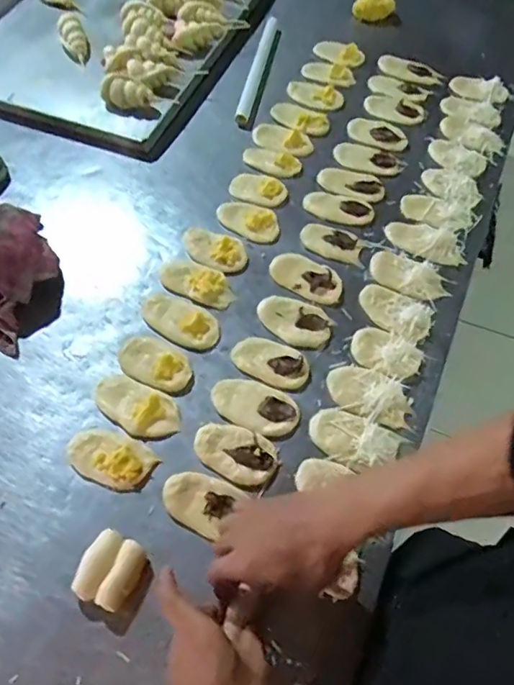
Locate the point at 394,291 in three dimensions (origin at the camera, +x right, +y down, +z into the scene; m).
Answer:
(0.176, -0.066, 0.672)

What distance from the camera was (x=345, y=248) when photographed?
0.704 m

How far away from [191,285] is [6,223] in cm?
23.4

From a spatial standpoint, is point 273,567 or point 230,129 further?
point 230,129

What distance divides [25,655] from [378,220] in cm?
65.3

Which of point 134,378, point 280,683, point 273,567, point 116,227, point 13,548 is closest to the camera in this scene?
point 273,567

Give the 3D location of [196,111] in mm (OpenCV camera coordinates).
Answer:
(-97, -375, 849)

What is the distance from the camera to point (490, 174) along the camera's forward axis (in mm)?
807

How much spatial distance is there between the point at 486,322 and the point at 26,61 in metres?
1.413

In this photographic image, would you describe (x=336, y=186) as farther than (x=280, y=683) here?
Yes

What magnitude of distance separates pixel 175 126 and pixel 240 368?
43.7 cm

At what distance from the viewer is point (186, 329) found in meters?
0.642

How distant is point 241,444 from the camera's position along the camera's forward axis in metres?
0.568

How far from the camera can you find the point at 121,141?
811 millimetres

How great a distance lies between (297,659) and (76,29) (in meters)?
1.002

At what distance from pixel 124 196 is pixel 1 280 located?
0.227m

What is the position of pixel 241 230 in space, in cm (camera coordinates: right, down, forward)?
(-2.1, -15.4, 72.2)

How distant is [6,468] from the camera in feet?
1.845

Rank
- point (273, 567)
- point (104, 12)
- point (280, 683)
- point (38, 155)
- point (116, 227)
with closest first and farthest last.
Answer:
point (273, 567)
point (280, 683)
point (116, 227)
point (38, 155)
point (104, 12)

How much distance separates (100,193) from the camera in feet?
2.508

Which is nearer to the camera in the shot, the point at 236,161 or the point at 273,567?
the point at 273,567

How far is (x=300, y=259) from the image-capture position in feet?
2.266

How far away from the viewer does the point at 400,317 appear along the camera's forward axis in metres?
0.650
